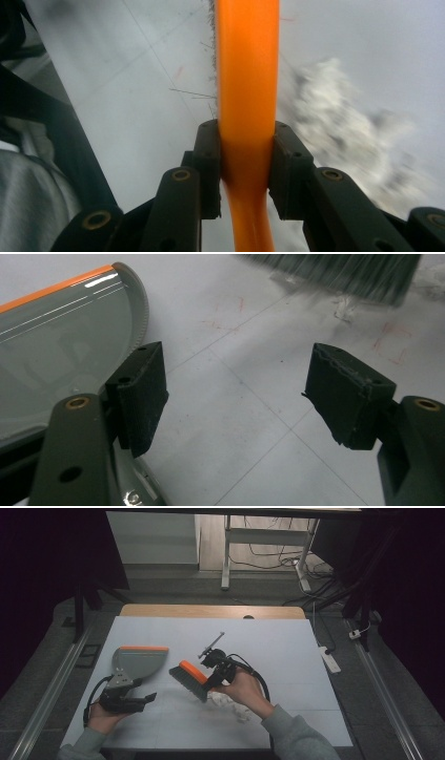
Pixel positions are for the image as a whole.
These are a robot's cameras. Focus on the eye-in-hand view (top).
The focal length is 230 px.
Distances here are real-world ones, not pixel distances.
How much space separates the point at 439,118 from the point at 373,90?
4.4cm

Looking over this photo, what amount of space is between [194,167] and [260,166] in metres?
0.03

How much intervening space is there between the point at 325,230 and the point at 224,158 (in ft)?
0.14

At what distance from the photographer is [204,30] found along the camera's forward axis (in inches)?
8.10

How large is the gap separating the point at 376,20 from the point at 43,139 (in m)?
0.40

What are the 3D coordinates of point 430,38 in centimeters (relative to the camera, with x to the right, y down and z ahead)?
(14.6, -6.1, 15.9)

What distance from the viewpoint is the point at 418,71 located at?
159 mm

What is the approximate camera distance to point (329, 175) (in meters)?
0.07

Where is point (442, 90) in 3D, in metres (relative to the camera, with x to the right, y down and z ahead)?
(0.151, -0.025, 0.155)

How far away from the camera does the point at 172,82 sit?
21.0 centimetres

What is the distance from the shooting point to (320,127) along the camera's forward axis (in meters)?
0.17

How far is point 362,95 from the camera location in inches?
6.60

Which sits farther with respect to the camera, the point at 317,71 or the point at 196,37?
the point at 196,37

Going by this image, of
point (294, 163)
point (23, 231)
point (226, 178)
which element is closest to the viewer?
point (294, 163)

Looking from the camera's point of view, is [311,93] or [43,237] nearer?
[311,93]

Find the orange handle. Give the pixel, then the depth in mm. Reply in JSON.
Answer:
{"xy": [247, 63], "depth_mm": 82}

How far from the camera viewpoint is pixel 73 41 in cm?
24.2

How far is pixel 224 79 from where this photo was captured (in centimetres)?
8.6
